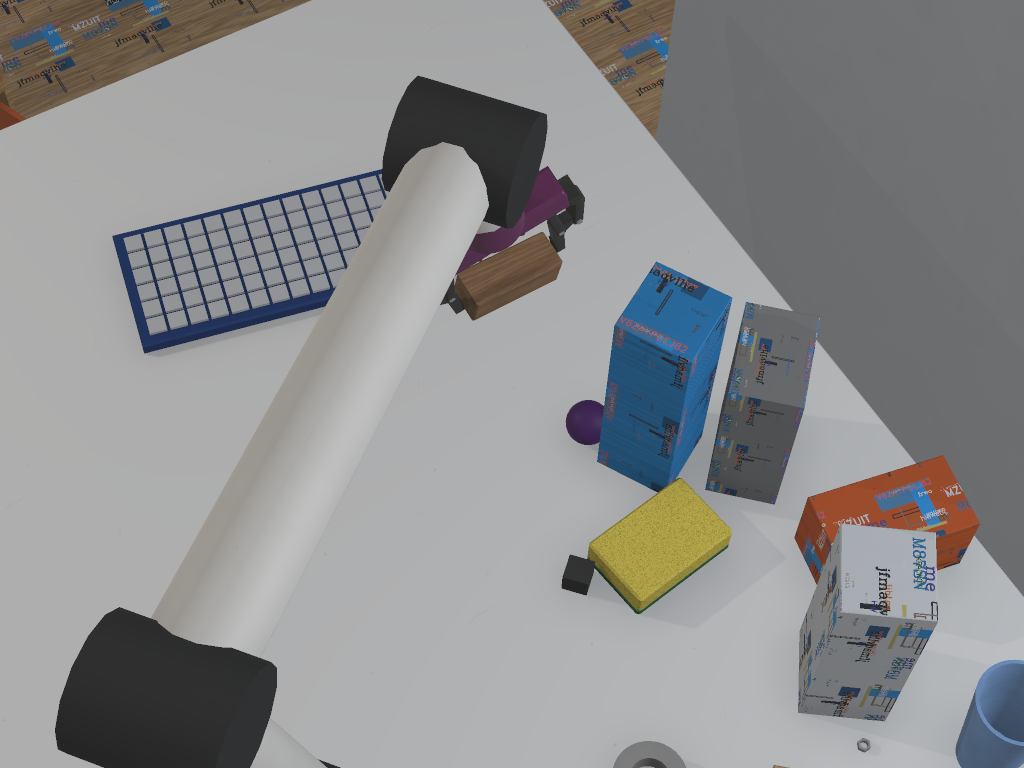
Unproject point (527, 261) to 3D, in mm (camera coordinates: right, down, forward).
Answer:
(11, -89, 1341)

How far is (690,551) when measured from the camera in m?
1.552

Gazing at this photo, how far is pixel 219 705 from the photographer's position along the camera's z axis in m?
0.836

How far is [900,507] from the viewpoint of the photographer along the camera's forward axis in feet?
5.005

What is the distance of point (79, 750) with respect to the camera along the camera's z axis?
0.854 m

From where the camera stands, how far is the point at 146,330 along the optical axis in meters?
1.673

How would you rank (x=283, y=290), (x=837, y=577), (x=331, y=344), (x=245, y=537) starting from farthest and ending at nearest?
(x=283, y=290), (x=837, y=577), (x=331, y=344), (x=245, y=537)

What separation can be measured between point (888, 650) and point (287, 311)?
0.633 metres

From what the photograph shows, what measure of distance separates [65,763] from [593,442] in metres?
0.516

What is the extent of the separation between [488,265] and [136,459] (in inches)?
17.64

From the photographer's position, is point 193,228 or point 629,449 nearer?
point 629,449

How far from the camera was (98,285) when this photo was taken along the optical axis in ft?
5.623

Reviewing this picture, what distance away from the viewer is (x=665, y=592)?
5.112 ft

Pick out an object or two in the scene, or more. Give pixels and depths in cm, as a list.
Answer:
- keyboard [245, 260]: 171.1 cm

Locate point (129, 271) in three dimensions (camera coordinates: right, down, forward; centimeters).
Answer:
(-35.3, -10.4, 170.6)

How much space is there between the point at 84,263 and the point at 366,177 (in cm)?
27.7

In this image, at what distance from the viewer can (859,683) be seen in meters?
1.447

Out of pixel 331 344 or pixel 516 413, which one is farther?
pixel 516 413
